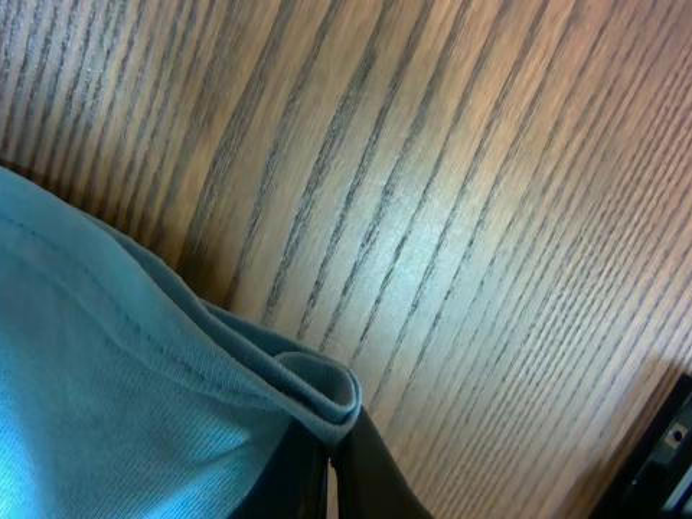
Q1. What's the depth to the point at (15, 64)?
A1. Roughly 9.0 centimetres.

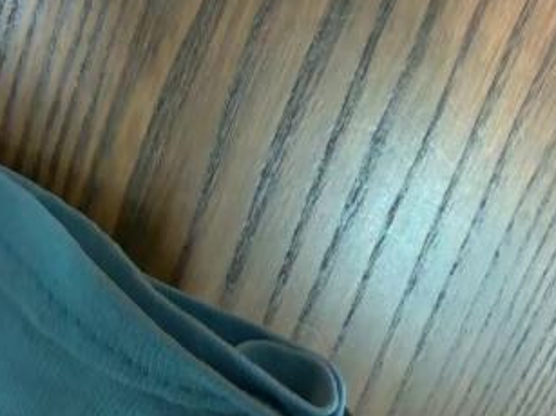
Q2. What's the depth to the point at (412, 163)?
A2. Roughly 12.7 centimetres.

